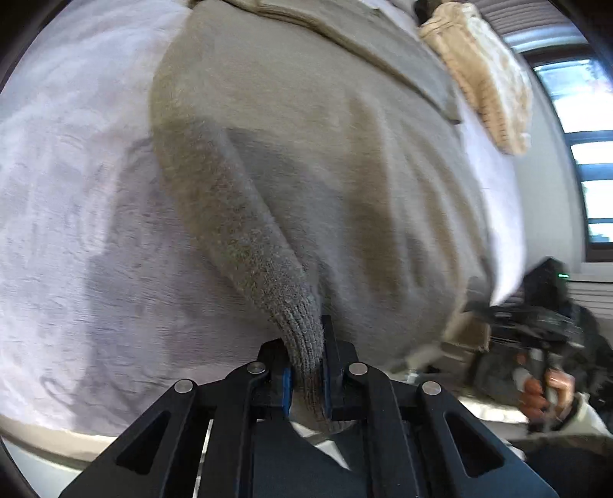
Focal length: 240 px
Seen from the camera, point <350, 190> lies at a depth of 16 centimetres.
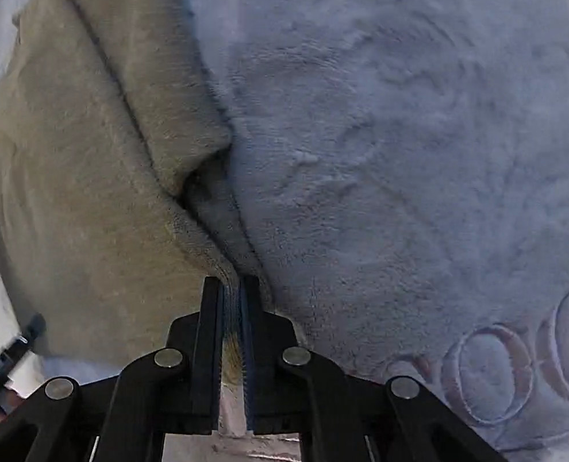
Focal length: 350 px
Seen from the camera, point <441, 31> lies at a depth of 7 centimetres.
